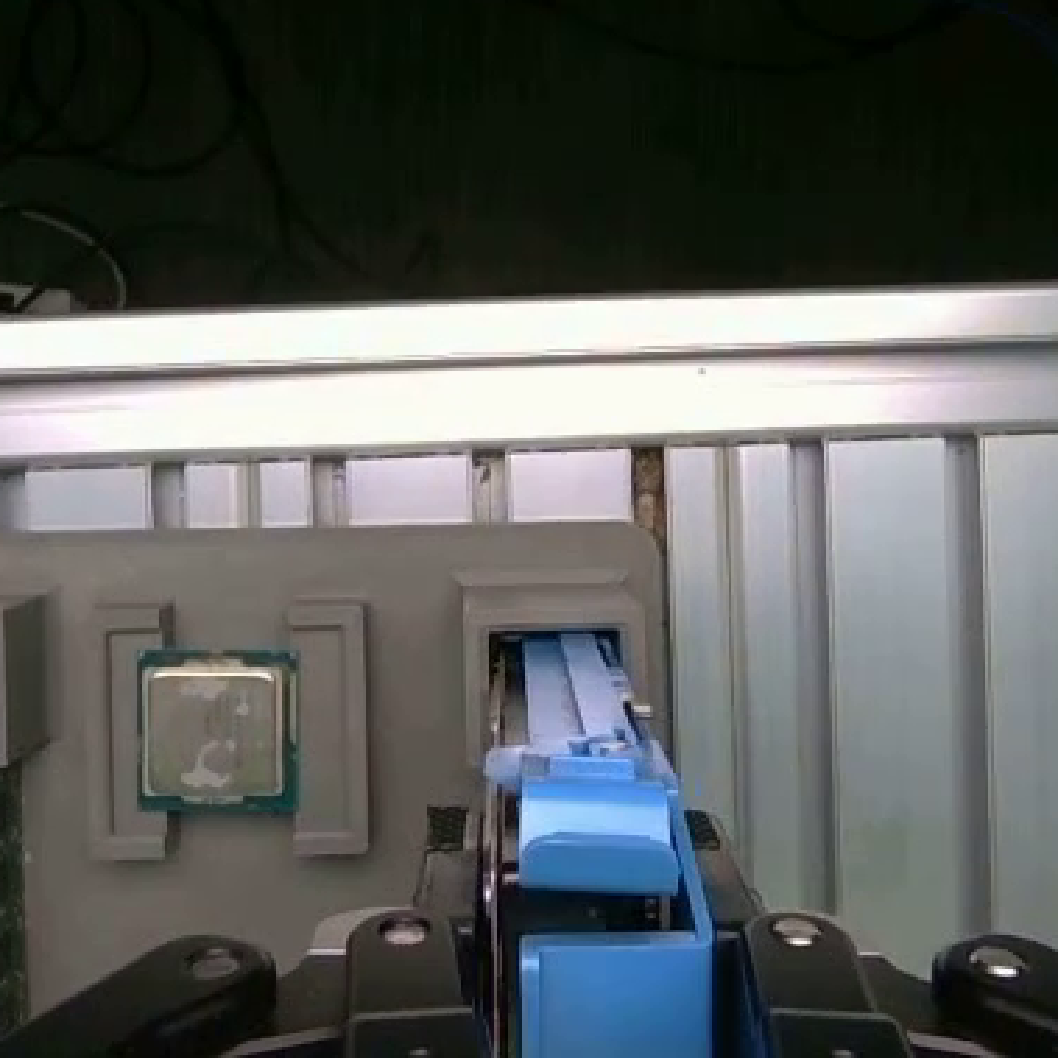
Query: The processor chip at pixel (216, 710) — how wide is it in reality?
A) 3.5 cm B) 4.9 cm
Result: A
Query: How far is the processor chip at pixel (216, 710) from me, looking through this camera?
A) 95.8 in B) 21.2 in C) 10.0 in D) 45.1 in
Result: C
